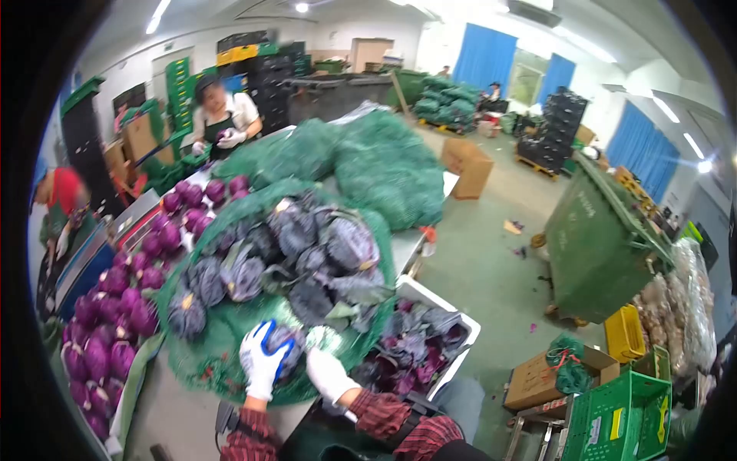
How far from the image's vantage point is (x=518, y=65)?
5289 mm

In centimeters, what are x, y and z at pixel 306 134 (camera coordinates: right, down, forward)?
(-40.0, -52.2, 100.3)

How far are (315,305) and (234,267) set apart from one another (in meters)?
0.242

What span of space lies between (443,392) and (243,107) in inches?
73.80

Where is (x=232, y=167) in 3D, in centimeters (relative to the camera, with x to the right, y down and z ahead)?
(-75.7, -36.1, 91.1)

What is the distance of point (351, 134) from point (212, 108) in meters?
1.088

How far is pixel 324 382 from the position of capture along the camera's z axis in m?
0.375

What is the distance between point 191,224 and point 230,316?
43.8 centimetres

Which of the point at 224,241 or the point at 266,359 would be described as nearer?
the point at 266,359

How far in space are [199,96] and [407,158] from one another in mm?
1538

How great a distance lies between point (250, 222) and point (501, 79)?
7655mm

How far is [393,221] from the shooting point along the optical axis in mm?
800

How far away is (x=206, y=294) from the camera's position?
484 mm

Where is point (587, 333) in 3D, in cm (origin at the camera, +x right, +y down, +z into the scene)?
(176.9, 80.8, 143.0)

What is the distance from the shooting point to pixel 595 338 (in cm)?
142.1

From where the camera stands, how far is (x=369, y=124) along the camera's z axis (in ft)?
3.366

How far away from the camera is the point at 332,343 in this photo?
0.508 m

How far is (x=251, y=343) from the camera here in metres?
0.381

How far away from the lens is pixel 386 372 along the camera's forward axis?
2.323ft
